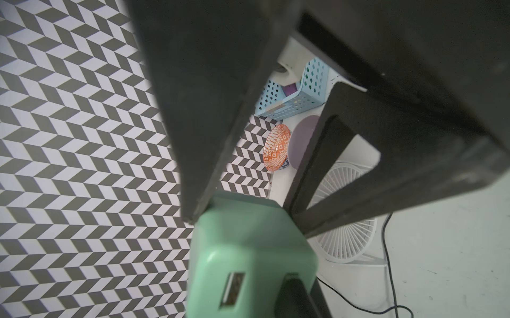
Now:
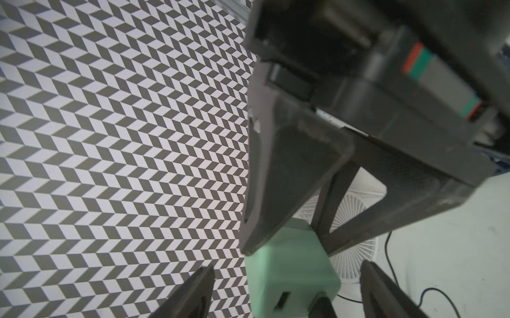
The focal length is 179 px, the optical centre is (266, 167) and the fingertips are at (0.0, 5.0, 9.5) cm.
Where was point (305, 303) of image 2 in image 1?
[270, 292]
